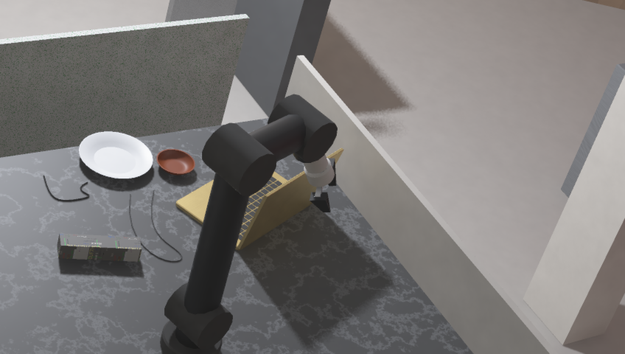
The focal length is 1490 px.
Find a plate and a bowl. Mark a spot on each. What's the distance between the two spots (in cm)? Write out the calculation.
Plate: at (116, 155), depth ≈ 378.1 cm
Bowl: at (175, 161), depth ≈ 382.1 cm
Gap in the image plane ≈ 14.8 cm
Depth gap = 382.1 - 378.1 = 4.0 cm
Distance = √(gap in the image plane² + depth gap²) = √(14.8² + 4.0²) = 15.3 cm
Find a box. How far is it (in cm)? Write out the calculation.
Position in the image: (99, 247)
Opposite edges: (57, 245), (141, 249)
Size in the image = √((141 - 57)² + (249 - 245)²) = 84 px
Real size ≈ 19.4 cm
Distance from the camera = focal length × real size / size in the image = 1490 × 19.4 / 84 = 344.1 cm
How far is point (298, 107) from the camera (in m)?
3.171
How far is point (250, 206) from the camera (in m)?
3.742
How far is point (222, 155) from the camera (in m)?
2.953
